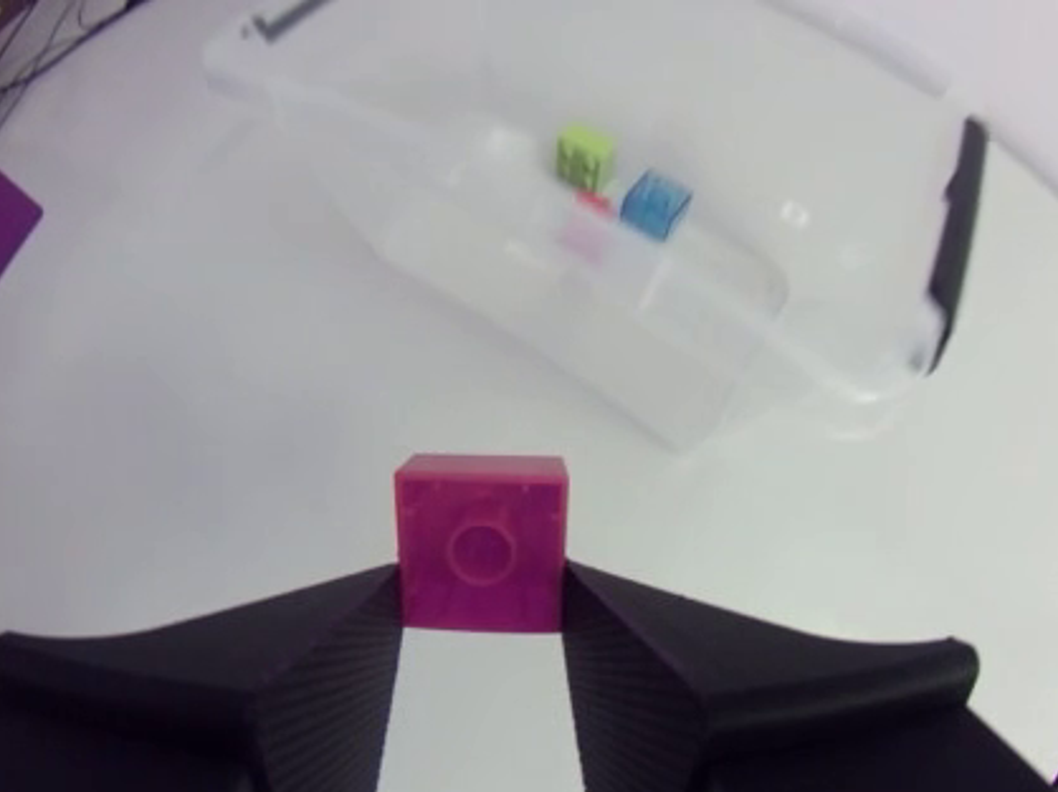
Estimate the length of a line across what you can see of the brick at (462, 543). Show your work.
Real size ≈ 2.9 cm
Endpoints: (399, 542), (566, 546)
Size in the image = √((566 − 399)² + (546 − 542)²) = 167 px
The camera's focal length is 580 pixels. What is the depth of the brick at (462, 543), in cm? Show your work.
Distance from the camera = focal length × real size / size in the image = 580 × 2.9 / 167 = 10.1 cm
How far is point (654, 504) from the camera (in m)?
0.28
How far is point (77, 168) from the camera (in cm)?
42.9
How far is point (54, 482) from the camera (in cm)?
32.9
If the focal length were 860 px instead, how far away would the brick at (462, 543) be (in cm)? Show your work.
Distance from the camera = focal length × real size / size in the image = 860 × 2.9 / 167 = 14.9 cm
